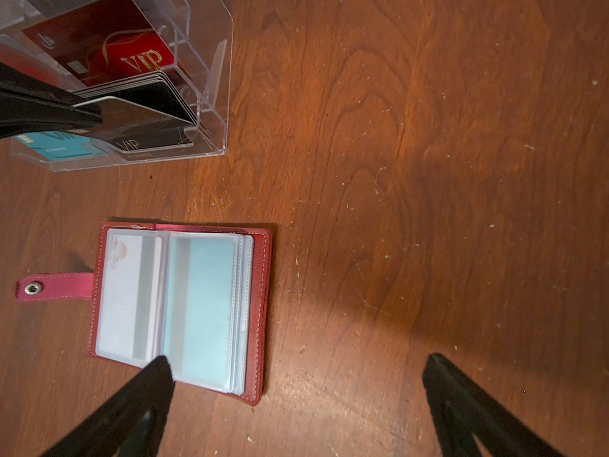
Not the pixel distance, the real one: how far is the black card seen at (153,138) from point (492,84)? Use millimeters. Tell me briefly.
Approximately 219 millimetres.
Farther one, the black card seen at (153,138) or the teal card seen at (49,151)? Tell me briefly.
Looks like the teal card.
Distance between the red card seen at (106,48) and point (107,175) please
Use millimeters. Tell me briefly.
Around 105 millimetres, point to point.
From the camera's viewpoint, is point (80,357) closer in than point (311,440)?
No
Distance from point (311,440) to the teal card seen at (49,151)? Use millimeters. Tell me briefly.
It comes to 309 millimetres.
